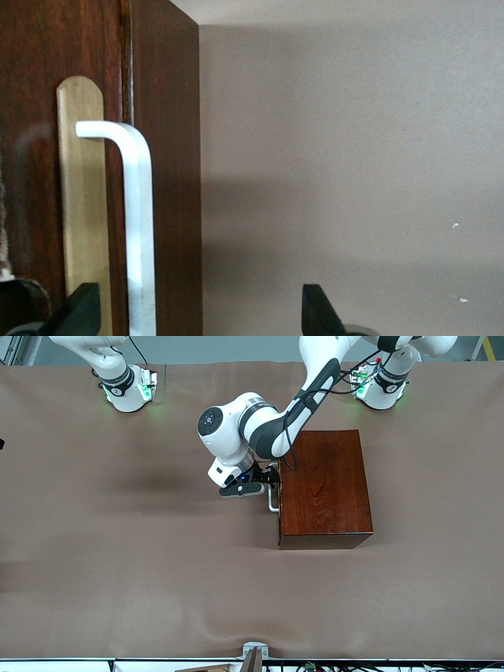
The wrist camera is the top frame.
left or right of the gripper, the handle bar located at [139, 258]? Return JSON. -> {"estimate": "left"}
